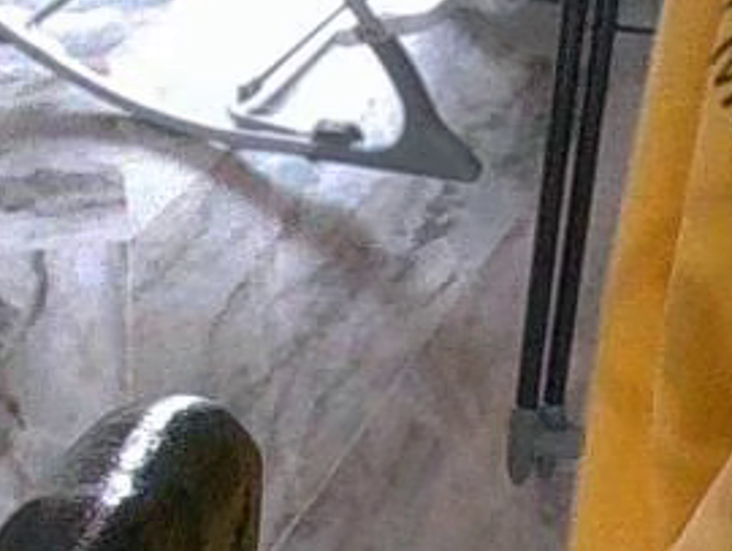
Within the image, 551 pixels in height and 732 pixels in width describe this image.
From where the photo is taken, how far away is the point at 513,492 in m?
0.86

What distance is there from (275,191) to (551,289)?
15.98 inches

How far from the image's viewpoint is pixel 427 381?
94.5cm

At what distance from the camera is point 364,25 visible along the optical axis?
1.00 m

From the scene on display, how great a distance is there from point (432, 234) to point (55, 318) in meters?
0.35

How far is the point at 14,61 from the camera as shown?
1265 mm

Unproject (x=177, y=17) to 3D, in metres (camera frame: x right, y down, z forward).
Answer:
(-0.205, -0.285, 1.327)

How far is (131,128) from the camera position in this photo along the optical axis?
3.893ft

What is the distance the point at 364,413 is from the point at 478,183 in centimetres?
31.8

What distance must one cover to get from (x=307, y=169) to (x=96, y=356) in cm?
29.9

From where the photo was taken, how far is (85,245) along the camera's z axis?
3.485 ft

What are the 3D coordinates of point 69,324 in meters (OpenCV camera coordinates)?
(-0.250, 0.045, 0.993)

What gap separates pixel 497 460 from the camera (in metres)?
0.88

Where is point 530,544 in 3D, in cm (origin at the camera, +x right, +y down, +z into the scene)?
(12.6, 20.8, 82.8)

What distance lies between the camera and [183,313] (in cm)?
100.1

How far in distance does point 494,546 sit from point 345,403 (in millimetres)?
184

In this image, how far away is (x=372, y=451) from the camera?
2.924 ft

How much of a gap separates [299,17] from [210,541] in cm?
128.7
